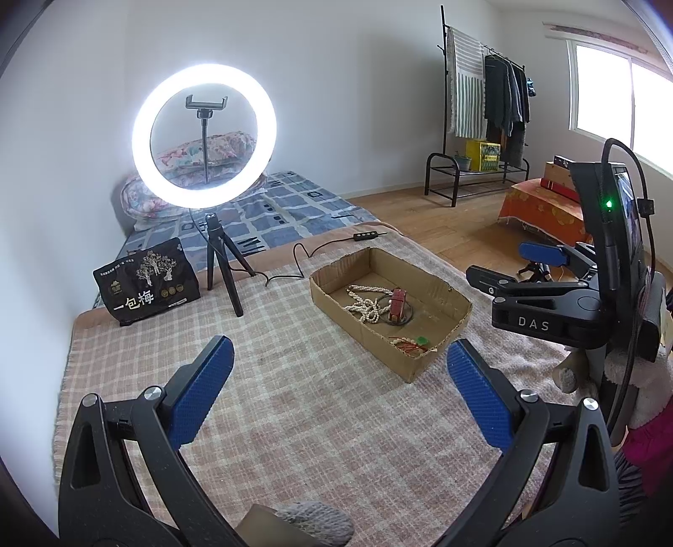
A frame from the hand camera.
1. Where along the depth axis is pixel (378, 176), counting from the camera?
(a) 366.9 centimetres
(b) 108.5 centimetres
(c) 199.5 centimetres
c
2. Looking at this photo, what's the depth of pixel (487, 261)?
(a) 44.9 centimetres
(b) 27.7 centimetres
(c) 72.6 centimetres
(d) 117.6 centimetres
d
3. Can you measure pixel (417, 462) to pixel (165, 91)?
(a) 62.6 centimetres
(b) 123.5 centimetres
a
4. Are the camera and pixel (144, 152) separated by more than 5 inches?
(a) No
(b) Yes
b
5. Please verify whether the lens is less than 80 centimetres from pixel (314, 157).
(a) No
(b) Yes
a
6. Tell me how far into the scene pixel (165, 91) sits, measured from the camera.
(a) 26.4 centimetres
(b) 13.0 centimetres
a
